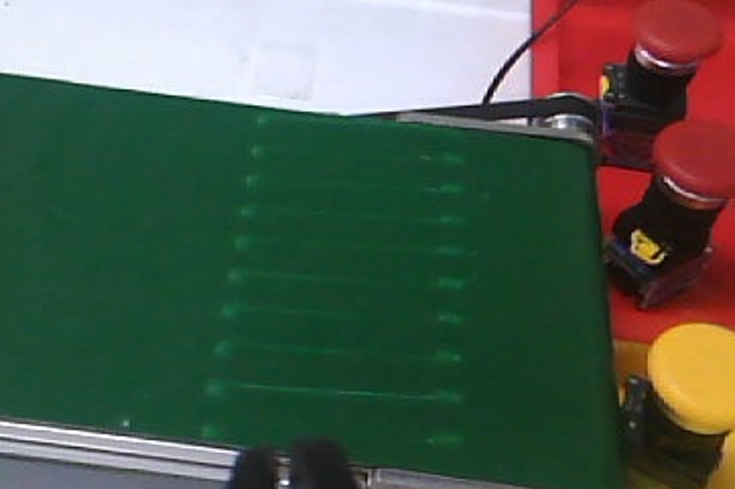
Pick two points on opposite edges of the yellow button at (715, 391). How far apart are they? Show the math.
Real span: about 3.6 cm
Edges: (689, 323), (731, 429)
Span in the image = sqrt((731 - 689)^2 + (429 - 323)^2) = 114 px
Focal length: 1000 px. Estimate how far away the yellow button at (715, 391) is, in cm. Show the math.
Distance from the camera = focal length * real span / span in the image = 1000 * 3.6 / 114 = 31.6 cm
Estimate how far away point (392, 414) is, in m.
0.311
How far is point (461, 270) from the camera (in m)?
0.346
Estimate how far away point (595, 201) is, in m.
0.372
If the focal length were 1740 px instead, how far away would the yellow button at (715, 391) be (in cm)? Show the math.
Distance from the camera = focal length * real span / span in the image = 1740 * 3.6 / 114 = 54.9 cm
